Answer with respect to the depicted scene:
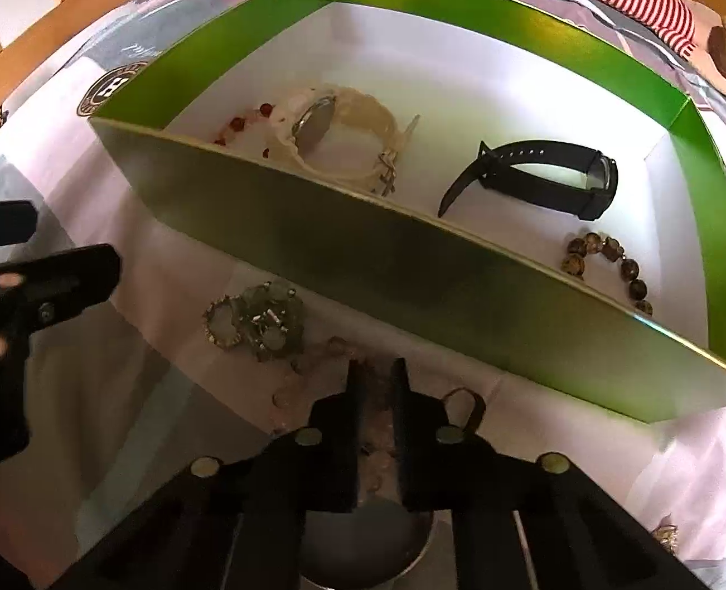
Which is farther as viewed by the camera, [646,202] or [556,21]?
[646,202]

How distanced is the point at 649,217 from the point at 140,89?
0.945ft

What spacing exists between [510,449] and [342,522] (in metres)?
0.07

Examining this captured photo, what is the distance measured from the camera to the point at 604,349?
0.256 ft

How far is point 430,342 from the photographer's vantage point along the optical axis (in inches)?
5.11

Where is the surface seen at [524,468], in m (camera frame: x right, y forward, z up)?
(0.038, 0.067, -0.042)

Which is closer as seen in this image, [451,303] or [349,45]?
[451,303]

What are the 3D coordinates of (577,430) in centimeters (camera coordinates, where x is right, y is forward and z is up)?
(8.9, 11.5, -5.8)

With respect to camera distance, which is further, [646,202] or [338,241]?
[646,202]

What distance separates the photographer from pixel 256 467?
0.07 meters

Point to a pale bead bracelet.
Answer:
(301, 366)

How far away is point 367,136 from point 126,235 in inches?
5.47

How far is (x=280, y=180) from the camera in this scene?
0.08 m

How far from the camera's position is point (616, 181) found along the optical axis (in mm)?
133

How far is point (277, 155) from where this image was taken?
136 mm

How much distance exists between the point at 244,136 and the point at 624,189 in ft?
0.78

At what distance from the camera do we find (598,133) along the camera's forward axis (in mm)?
188

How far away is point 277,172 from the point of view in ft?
0.24
